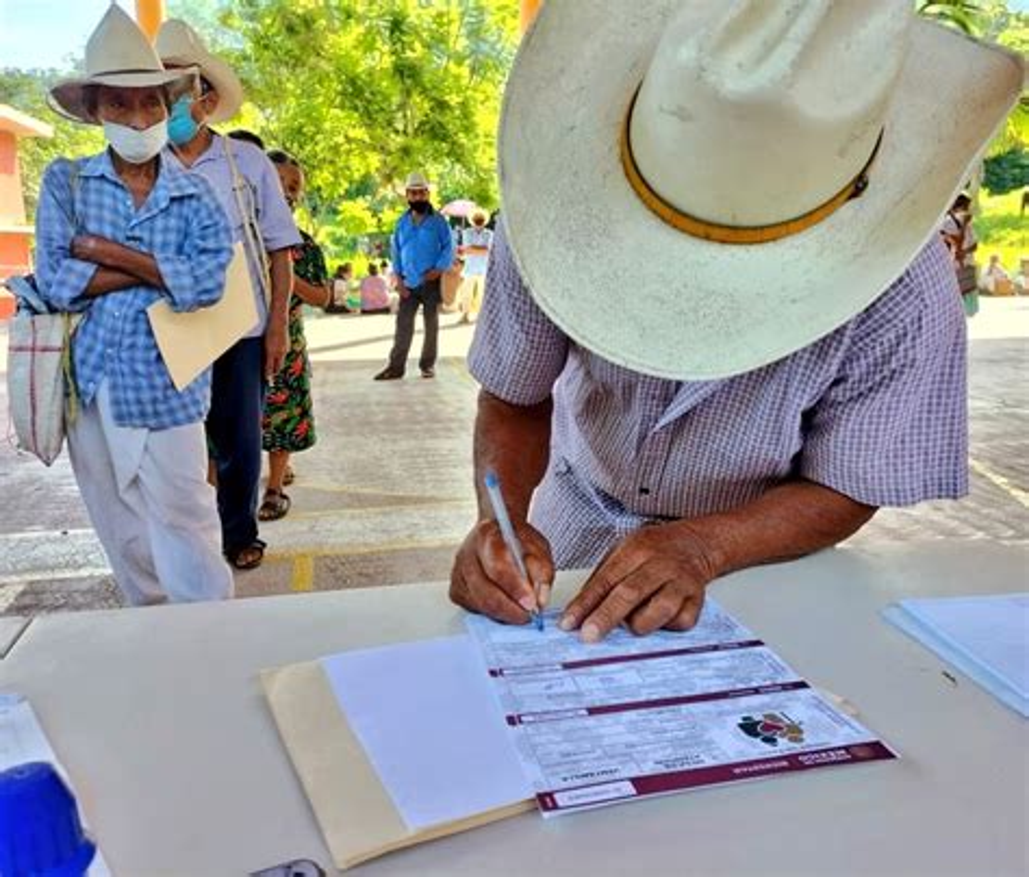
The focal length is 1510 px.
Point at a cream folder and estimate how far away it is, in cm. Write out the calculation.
Pixel: (346, 771)
Edges: (261, 674), (411, 845)
Span in the image = √((411 - 261)² + (845 - 674)²) = 227 px
Real span ≈ 13.6 cm
Distance from the camera = focal length × real span / span in the image = 1510 × 13.6 / 227 = 90.5 cm
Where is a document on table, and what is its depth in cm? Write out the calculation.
Pixel: (658, 713)
Edges: (498, 695), (893, 756)
Span in the image = √((893 - 498)² + (756 - 695)²) = 400 px
Real span ≈ 25.2 cm
Distance from the camera = focal length × real span / span in the image = 1510 × 25.2 / 400 = 95.1 cm
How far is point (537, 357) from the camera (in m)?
1.193
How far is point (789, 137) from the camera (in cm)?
92.1
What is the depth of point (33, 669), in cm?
99.9
